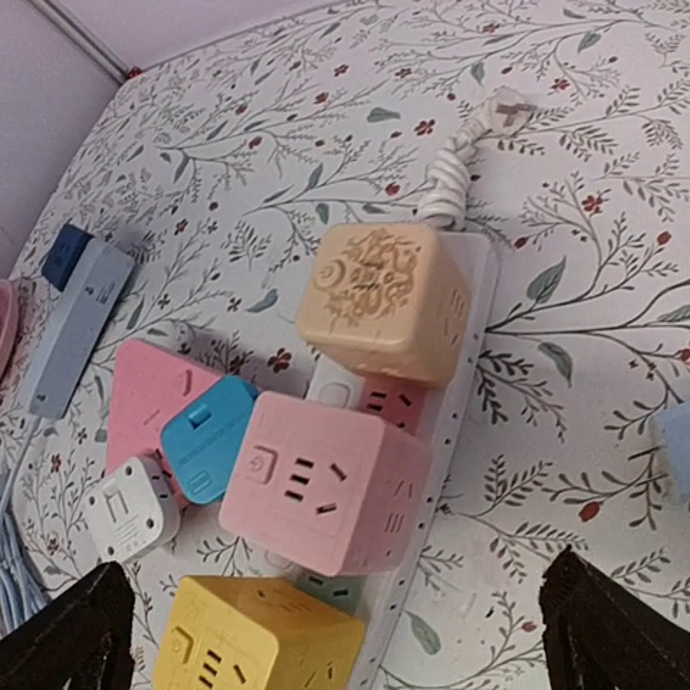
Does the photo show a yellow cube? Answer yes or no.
yes

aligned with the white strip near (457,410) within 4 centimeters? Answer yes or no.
no

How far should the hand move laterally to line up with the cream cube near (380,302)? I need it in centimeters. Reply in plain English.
With respect to the gripper tips, the lateral displacement of the cream cube near (380,302) is 1.7 centimeters right.

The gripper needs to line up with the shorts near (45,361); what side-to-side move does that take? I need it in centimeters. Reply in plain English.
I can't spot any shorts.

